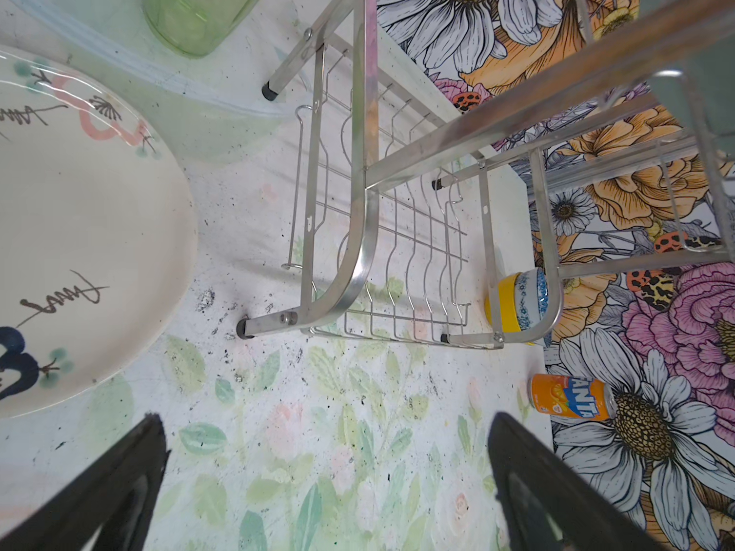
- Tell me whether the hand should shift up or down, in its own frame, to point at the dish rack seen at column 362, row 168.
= up
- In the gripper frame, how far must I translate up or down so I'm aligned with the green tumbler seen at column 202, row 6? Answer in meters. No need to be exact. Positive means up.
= 0.13
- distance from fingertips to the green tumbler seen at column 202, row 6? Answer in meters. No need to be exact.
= 0.27
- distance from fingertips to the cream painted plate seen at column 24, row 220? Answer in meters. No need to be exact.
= 0.22
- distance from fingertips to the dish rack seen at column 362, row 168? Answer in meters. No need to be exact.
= 0.13
